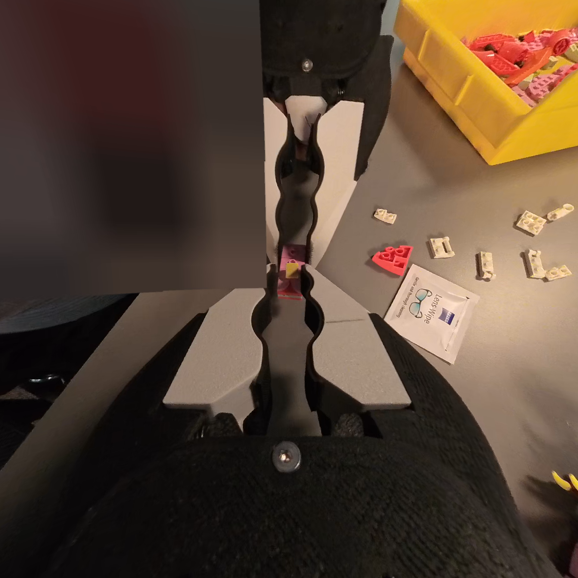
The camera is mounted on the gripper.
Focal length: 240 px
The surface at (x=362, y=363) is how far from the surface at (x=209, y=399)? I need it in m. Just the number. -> 0.05
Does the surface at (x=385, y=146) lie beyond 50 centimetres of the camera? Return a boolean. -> False
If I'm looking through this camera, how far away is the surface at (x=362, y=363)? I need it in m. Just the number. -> 0.08
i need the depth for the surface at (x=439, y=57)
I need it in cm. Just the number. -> 22
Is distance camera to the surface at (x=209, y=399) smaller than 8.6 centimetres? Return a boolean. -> True
